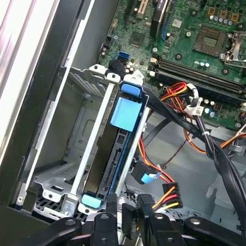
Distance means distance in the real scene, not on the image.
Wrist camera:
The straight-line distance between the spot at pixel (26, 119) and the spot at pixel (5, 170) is 46 millimetres.
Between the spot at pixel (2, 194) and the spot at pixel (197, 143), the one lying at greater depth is the spot at pixel (197, 143).
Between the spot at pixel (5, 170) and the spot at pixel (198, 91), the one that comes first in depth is the spot at pixel (5, 170).
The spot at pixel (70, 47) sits 176 millimetres from the camera.
